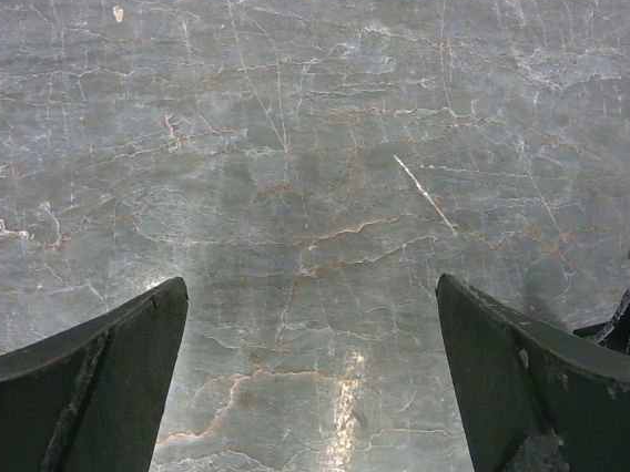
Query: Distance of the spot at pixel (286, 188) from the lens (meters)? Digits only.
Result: 0.280
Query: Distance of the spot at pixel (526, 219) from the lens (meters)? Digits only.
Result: 0.312
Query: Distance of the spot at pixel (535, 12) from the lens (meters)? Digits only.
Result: 0.340
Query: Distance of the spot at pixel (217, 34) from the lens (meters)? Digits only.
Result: 0.285
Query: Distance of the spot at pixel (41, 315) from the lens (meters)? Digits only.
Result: 0.241
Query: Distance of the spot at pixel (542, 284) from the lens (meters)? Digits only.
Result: 0.308
